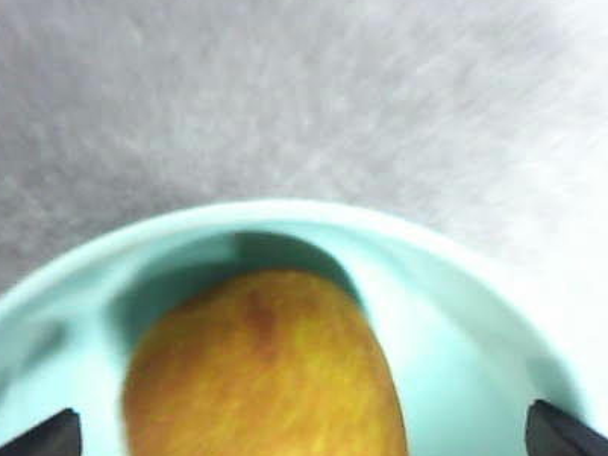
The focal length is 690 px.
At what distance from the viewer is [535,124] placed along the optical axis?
0.528ft

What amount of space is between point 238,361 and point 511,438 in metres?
0.06

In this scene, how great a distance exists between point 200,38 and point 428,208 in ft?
0.21

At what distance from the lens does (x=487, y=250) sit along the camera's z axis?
0.17 m

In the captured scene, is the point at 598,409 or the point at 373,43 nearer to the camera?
the point at 373,43

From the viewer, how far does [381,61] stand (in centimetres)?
15.5

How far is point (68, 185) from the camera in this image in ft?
0.51

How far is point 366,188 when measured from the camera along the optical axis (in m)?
0.16

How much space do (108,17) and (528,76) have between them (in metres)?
0.09

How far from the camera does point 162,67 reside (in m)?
0.15

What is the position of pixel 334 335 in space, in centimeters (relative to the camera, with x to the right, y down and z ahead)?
(0.6, 2.1, 13.2)

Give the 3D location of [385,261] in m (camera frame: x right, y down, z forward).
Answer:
(0.018, 0.007, 0.151)

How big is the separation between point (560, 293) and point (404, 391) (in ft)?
0.15

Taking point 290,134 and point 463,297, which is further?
point 290,134

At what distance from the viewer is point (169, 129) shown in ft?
0.50

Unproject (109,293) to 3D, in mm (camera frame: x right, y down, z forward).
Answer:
(-39, 13, 137)

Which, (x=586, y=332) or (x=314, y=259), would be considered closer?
(x=314, y=259)

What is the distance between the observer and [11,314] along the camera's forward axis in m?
0.11

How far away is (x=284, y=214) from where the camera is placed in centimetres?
13.1

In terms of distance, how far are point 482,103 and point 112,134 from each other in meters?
0.08

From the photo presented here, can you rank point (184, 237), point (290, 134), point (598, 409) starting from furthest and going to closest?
point (598, 409) > point (290, 134) > point (184, 237)

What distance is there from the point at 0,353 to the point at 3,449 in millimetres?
21

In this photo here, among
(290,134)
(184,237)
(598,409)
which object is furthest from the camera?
(598,409)
